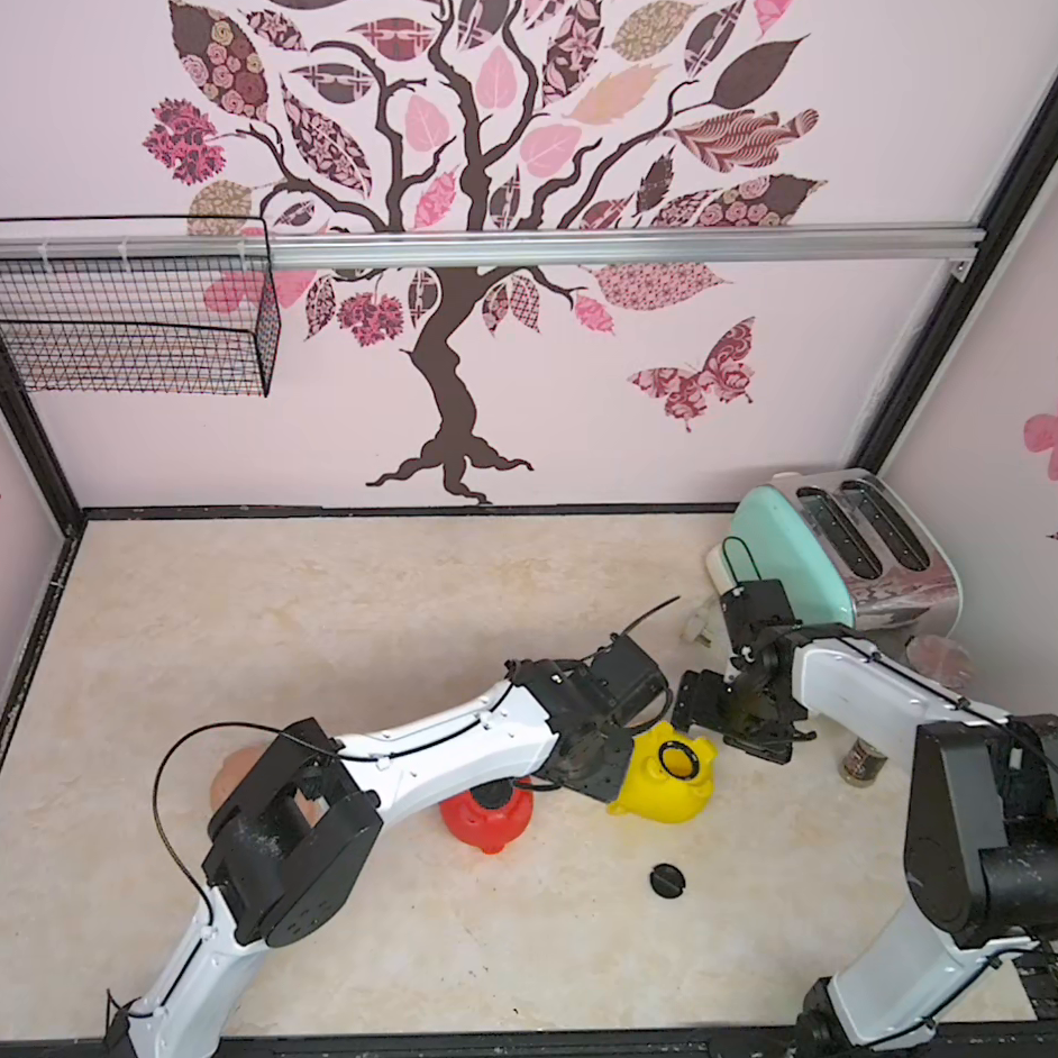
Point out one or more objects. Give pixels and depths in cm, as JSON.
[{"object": "black wire basket", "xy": [20, 308], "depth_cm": 96.7}]
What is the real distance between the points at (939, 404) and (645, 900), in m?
0.764
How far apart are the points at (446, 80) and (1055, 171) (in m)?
0.654
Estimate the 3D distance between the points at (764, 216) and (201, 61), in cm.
64.0
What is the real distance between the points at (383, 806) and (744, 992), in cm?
52.1
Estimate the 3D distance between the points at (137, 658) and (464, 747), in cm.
63.7
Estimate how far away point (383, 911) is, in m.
0.862
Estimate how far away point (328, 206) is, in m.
0.926
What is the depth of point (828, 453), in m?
1.232
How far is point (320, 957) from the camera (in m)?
0.831
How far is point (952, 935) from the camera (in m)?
0.494
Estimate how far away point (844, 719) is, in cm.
63.6
